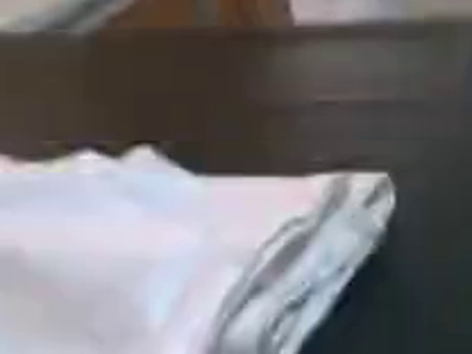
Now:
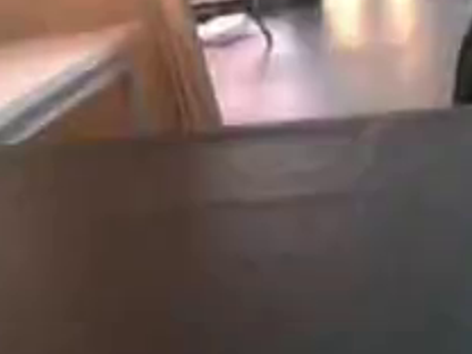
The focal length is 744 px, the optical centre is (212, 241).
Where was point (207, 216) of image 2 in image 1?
[285, 115]
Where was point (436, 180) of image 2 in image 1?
out of view
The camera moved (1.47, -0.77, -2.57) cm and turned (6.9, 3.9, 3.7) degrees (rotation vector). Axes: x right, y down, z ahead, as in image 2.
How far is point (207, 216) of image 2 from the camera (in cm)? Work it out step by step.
Same point in image 1: (285, 115)
Lens distortion: small
Corrected for the turn = (285, 115) rotated by (-6.9, -3.9, -3.7) degrees = (228, 203)
Shift in x = 228 - 207 = 21 px
Pixels from centre = 228 - 212 = 16 px
Depth = (focal length · move right - pixels from centre · move ahead) / shift = (744 · 1.47 - 16 · (-2.57)) / 21 = (1093.68 - (-41.12)) / 21 = 1134.8 / 21 = 54.0 cm
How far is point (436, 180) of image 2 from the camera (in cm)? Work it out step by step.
Same point in image 1: out of view, so can't triangulate
Estimated depth ≈ 50.6 cm
